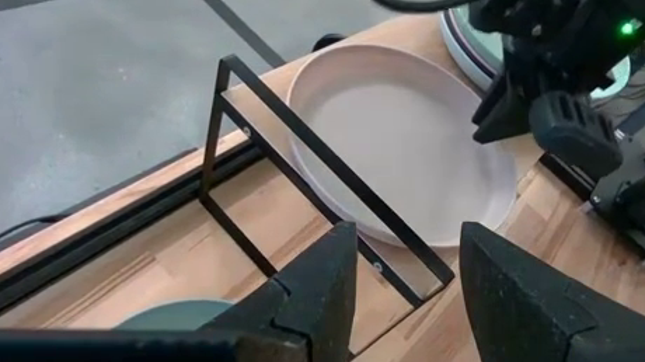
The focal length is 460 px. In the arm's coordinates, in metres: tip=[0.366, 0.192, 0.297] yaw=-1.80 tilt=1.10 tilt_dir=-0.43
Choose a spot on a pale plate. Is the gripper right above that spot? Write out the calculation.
Pale plate: pixel (391, 139)
Going straight down, the gripper lands: below the picture
Offset right in the picture ≈ 0.060 m
Offset up in the picture ≈ 0.191 m
Picture right, in the arm's axes = (cos(yaw), sin(yaw)) = (cos(-1.80), sin(-1.80)) = (-0.227, -0.974)
Picture up, in the arm's axes = (-sin(yaw), cos(yaw)) = (0.974, -0.227)
Move = offset right × picture right + offset up × picture up = 0.060 × (-0.227, -0.974) + 0.191 × (0.974, -0.227) = (0.172, -0.102) m
Target = tip + move = (0.366, 0.192) + (0.172, -0.102) = (0.538, 0.090) m
Distance to move = √(0.172² + (-0.102)²) = 0.200 m
Lined up (within 0.02 m)? 0.200 ≥ 0.02, so no
